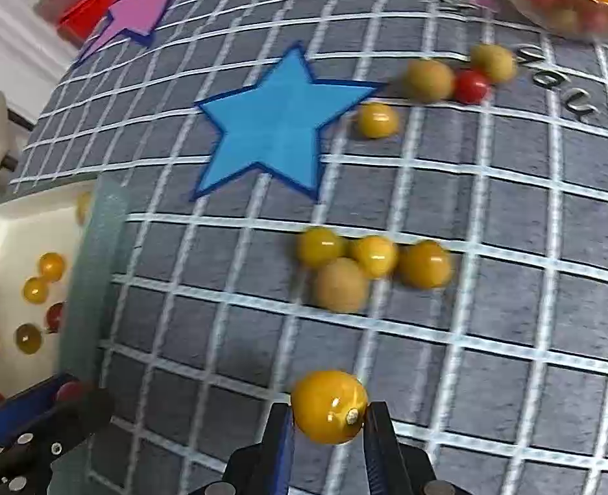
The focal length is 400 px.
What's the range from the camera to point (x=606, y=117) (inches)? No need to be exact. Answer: It's 7 inches away.
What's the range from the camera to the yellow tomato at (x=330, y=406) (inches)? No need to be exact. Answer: It's 4 inches away.
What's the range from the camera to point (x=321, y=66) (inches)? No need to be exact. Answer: It's 10 inches away.
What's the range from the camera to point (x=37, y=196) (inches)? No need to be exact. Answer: It's 11 inches away.
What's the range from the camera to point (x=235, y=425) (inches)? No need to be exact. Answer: It's 7 inches away.
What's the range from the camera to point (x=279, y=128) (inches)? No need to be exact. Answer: It's 9 inches away.
